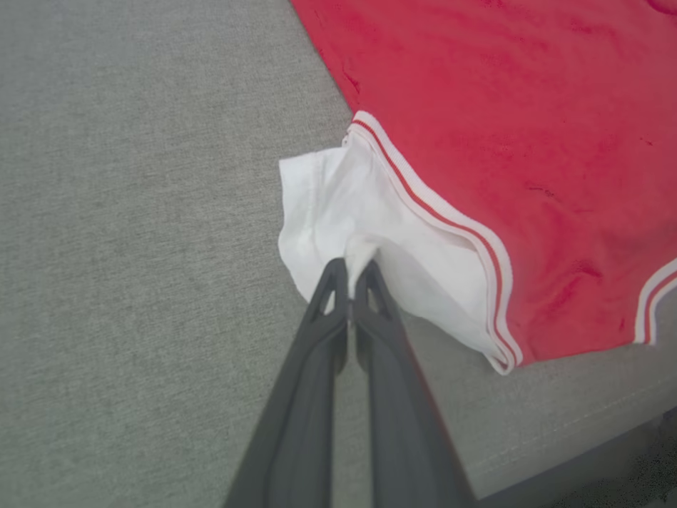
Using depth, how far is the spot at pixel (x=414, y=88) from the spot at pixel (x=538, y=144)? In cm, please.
That's roughly 8.7 centimetres.
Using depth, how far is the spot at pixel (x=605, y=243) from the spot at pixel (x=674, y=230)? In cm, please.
That's roughly 5.5 centimetres.
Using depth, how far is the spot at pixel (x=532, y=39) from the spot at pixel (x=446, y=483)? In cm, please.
That's roughly 29.9 centimetres.
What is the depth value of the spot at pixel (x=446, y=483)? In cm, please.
About 5.0 centimetres from the camera.
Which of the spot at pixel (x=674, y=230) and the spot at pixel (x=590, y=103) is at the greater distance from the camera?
The spot at pixel (x=590, y=103) is further.
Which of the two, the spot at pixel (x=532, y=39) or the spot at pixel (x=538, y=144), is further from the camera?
The spot at pixel (x=532, y=39) is deeper.
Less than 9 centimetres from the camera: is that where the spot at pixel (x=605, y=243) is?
no
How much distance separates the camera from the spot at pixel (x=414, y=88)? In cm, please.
That's 22.0 centimetres.
